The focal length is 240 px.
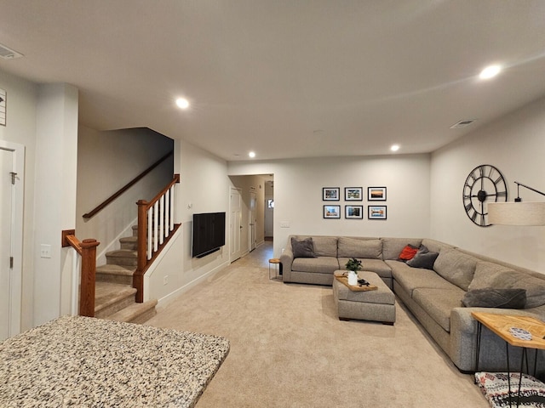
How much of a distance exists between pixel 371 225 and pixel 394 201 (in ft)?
2.33

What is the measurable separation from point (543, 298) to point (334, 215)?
3.50 m

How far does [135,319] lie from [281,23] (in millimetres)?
3390

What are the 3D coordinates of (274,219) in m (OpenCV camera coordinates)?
(0.05, 0.39, 5.75)

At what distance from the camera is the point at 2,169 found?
206 cm

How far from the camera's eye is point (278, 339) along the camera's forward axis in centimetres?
265

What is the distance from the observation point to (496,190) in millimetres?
3051

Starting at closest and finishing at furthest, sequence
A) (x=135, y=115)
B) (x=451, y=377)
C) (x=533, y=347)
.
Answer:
(x=533, y=347) → (x=451, y=377) → (x=135, y=115)

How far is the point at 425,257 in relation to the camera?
13.2ft

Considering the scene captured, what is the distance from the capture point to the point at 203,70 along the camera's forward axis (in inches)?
78.8

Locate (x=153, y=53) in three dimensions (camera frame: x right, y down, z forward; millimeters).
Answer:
(-893, -1137, 1769)

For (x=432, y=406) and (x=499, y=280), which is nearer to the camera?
(x=432, y=406)

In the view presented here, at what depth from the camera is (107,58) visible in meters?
1.84

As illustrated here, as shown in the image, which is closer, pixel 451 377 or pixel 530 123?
pixel 451 377

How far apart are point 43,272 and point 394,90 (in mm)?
3833

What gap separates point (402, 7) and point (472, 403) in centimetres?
283

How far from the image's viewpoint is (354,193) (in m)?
5.33

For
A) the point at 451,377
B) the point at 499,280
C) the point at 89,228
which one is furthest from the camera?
the point at 89,228

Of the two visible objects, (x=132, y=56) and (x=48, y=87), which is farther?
(x=48, y=87)

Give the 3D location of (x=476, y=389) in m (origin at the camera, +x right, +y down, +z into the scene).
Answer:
(1.70, 1.55, 1.96)

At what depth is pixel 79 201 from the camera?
3432 mm

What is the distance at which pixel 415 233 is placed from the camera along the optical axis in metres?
5.04

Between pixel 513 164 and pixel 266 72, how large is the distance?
3040mm
